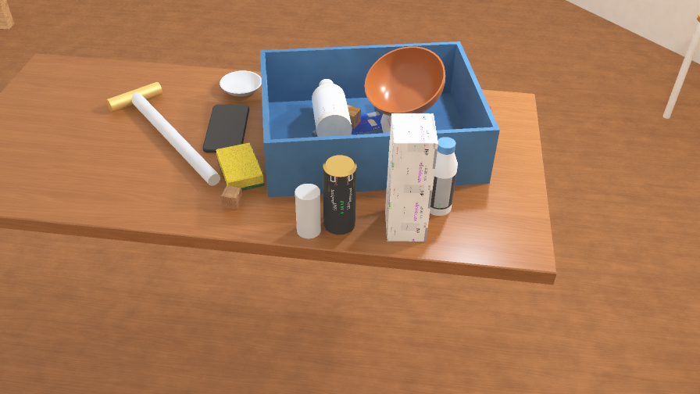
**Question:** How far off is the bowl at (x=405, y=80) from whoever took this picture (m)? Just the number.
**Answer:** 1.38

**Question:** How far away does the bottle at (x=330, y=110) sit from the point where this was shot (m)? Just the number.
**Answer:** 1.29

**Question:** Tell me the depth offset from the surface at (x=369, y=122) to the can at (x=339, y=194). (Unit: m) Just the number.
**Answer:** -0.30

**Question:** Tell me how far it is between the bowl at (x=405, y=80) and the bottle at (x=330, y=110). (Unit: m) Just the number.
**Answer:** 0.18

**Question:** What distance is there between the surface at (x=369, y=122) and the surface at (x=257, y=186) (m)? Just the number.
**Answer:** 0.28

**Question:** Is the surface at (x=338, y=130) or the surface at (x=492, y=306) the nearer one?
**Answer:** surface at (x=338, y=130)

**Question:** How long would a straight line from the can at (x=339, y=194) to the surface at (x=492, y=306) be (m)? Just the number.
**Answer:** 1.21

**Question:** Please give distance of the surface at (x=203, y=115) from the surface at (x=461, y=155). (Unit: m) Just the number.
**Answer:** 0.54

